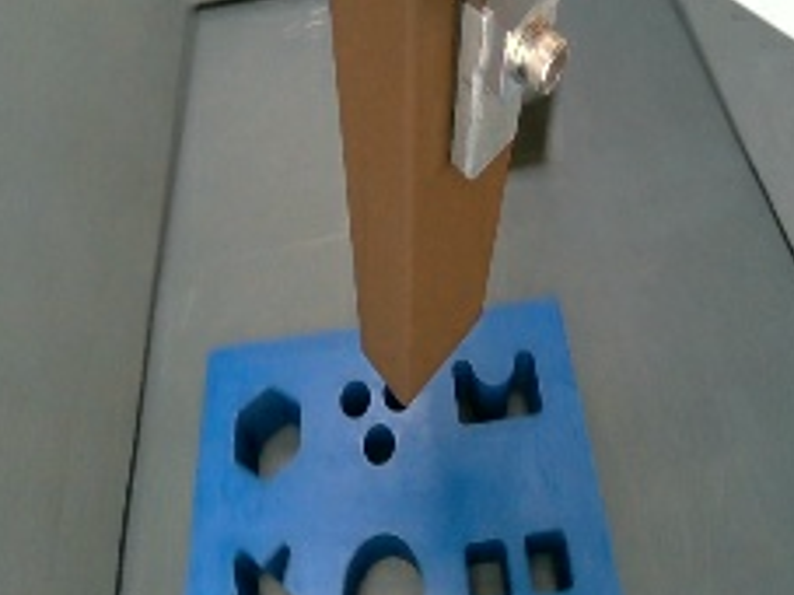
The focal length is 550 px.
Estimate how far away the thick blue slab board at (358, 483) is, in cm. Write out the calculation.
Physical span ≈ 22.9 cm
Edges: (197, 483), (596, 483)
Span in pixels = 596 - 197 = 399 px
Depth = focal length * physical span / span in pixels = 550 * 22.9 / 399 = 31.6 cm
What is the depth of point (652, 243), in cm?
43.0
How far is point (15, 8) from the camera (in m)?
0.429
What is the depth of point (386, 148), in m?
0.144
